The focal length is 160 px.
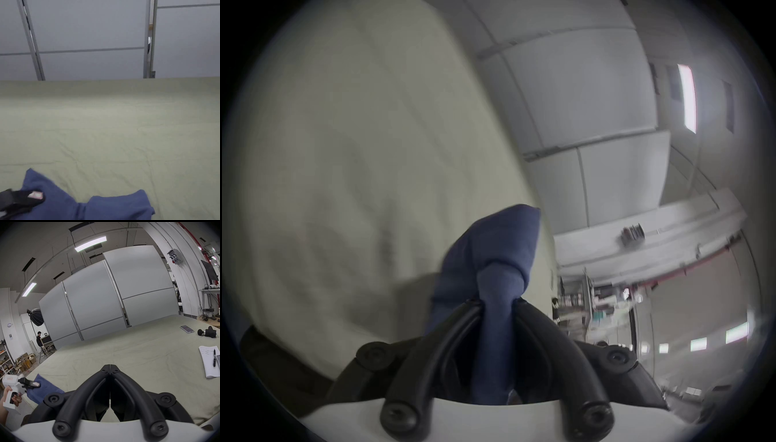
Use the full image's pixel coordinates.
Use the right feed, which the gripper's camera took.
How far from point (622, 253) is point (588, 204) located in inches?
49.82

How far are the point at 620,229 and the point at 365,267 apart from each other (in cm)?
322.5

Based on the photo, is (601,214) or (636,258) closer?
(601,214)

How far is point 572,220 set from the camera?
192.8 cm

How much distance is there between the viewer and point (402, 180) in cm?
21.6

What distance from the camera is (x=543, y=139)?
1290 millimetres

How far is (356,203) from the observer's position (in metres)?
0.146

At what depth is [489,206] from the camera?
18.76 inches

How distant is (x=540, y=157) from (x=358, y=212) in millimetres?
1491

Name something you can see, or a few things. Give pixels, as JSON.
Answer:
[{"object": "blue cloth", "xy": [491, 247]}]

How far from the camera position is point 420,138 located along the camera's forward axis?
253mm

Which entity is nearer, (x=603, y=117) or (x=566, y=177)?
(x=603, y=117)

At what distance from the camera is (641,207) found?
1596 mm

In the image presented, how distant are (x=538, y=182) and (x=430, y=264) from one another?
1522 mm

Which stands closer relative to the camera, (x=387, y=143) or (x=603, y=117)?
(x=387, y=143)

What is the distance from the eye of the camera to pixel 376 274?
155 millimetres

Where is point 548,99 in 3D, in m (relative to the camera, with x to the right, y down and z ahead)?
(0.396, -0.974, 1.026)

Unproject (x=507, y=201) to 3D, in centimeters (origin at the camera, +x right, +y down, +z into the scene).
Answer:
(3.2, -7.6, 62.6)
